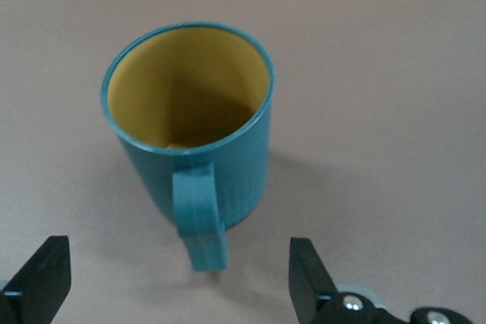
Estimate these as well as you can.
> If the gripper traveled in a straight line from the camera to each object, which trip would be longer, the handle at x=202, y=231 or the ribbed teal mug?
The ribbed teal mug
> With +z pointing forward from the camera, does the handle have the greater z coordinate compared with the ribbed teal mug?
No
